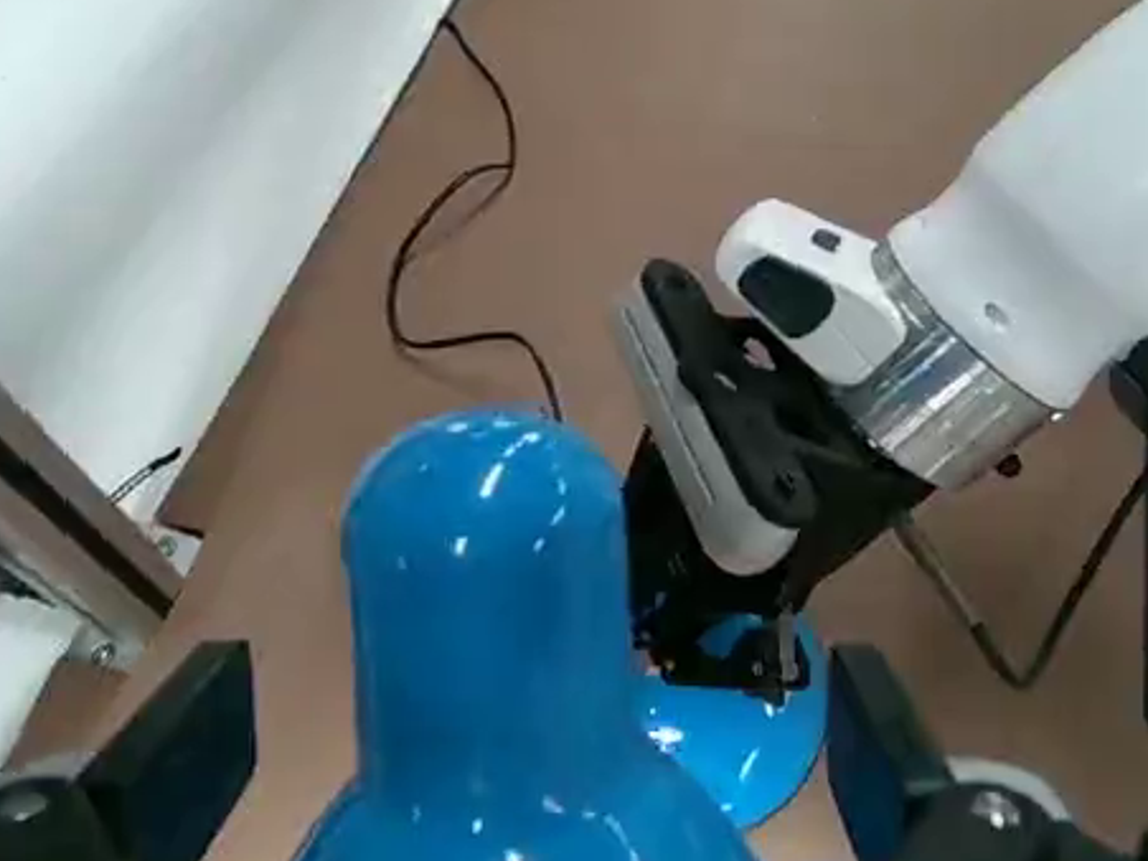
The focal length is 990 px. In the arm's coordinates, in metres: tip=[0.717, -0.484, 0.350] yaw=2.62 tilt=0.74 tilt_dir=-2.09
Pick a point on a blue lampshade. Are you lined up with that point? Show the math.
Blue lampshade: at (506, 732)
Where the gripper would land, going straight down: (546, 658)
Gap right in the image ~ -0.005 m
Gap up in the image ~ -0.014 m
Image right, in the arm's axes = (cos(yaw), sin(yaw)) = (cos(2.62), sin(2.62)) = (-0.867, 0.498)
Image up, in the arm's axes = (-sin(yaw), cos(yaw)) = (-0.498, -0.867)
Move = gap right * image right + gap up * image up = -0.005 * (-0.867, 0.498) + (-0.014) * (-0.498, -0.867) = (0.011, 0.010) m
New position = tip + move = (0.717, -0.484) + (0.011, 0.010) = (0.728, -0.474) m
Length of the move = sqrt(0.011**2 + 0.010**2) = 0.015 m
Lined up (within 0.02 m)? 0.015 < 0.02, so yes
